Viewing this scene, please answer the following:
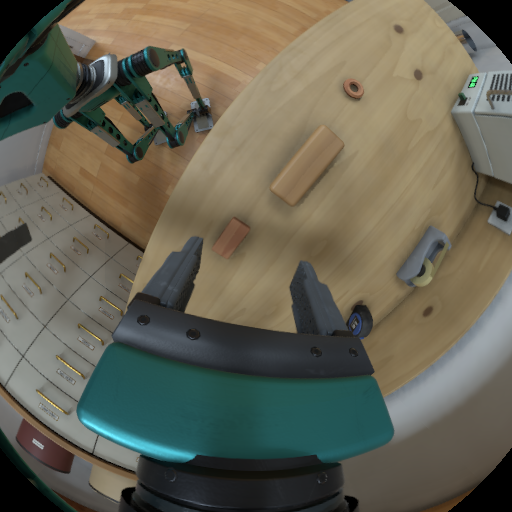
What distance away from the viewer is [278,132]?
25.1 cm

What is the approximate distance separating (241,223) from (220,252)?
0.064 metres

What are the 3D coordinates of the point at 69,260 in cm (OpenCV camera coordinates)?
(-105.1, 2.5, 72.4)

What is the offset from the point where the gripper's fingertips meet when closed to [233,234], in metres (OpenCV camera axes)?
(-0.031, -0.042, 0.160)

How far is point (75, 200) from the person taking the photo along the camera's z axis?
1.060 m

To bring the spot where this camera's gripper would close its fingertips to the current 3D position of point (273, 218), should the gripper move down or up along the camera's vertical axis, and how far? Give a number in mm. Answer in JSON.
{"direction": "up", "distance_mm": 69}

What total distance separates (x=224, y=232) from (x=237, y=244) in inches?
1.18

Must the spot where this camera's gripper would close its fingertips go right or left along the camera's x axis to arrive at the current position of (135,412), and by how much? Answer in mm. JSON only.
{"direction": "left", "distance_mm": 23}

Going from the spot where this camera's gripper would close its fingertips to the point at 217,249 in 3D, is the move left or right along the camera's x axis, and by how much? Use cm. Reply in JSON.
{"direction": "left", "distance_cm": 6.0}

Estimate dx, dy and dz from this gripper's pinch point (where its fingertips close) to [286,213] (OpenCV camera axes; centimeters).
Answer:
(5.6, -7.7, 15.9)

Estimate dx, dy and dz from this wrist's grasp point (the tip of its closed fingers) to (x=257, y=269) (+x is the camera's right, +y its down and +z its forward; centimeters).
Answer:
(0.8, 1.9, 21.0)

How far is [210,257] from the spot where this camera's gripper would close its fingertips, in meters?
0.213

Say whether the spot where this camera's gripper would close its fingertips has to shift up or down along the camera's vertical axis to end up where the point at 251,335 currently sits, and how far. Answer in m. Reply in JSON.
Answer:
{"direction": "down", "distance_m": 0.021}

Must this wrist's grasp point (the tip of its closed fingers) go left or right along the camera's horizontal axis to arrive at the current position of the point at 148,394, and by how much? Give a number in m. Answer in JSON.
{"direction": "left", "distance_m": 0.021}

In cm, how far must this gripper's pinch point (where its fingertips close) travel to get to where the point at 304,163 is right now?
17.5

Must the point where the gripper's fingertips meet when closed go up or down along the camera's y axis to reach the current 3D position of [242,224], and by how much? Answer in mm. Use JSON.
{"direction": "up", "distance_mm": 57}

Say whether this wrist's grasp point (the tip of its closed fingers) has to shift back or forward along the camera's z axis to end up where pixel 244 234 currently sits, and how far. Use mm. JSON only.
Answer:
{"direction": "forward", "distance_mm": 160}

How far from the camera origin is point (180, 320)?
60 mm

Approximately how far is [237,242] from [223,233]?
2.8 centimetres

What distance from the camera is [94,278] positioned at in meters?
0.795
